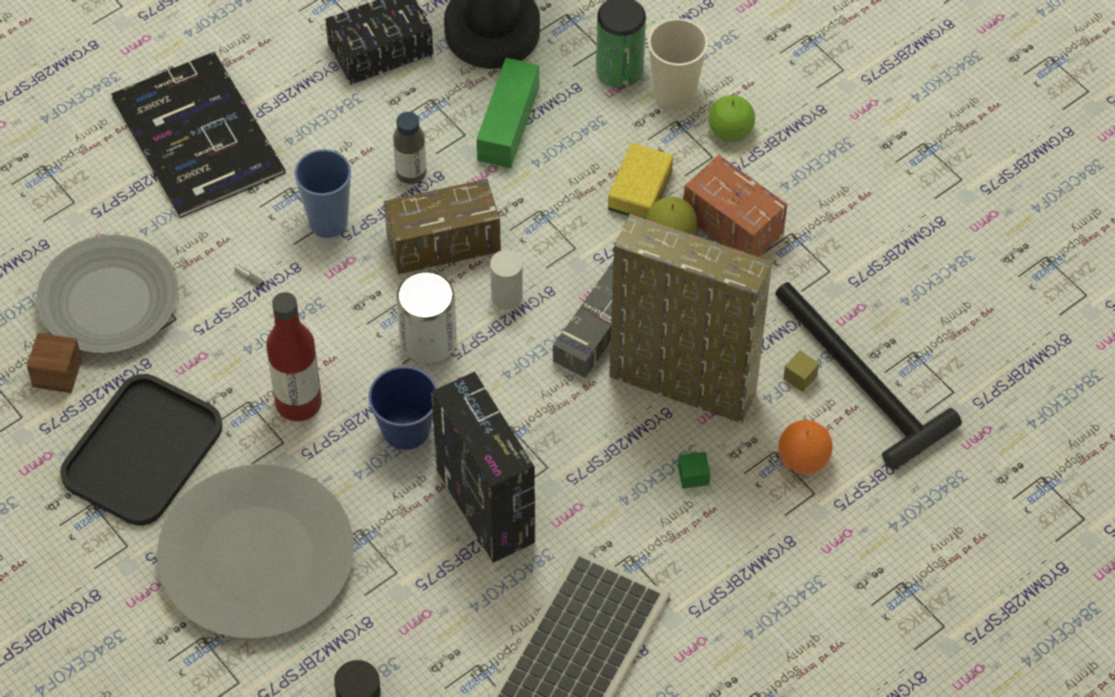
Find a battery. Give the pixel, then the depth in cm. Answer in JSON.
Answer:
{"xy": [249, 275], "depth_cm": 370.6}

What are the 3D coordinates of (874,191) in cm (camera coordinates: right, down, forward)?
(42.5, -21.1, 379.5)

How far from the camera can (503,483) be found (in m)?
3.340

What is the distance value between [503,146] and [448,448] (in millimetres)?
513

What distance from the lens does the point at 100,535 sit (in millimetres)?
3511

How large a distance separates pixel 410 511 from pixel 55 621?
17.92 inches

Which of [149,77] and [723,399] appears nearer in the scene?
[723,399]

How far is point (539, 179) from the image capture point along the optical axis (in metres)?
3.803

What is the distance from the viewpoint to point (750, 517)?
3529mm

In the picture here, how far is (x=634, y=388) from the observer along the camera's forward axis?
3.629 metres

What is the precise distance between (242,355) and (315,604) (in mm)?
385

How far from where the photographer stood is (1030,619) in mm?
3455

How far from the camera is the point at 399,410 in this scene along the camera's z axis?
3605 millimetres

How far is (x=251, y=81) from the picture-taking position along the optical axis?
12.761ft

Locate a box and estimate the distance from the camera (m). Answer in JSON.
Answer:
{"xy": [687, 317], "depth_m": 3.448}

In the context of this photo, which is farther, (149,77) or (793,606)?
(149,77)

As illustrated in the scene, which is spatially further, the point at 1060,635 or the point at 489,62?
the point at 489,62

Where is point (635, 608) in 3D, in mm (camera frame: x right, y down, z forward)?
(95, 316, 3445)

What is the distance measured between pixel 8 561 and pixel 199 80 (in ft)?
2.500
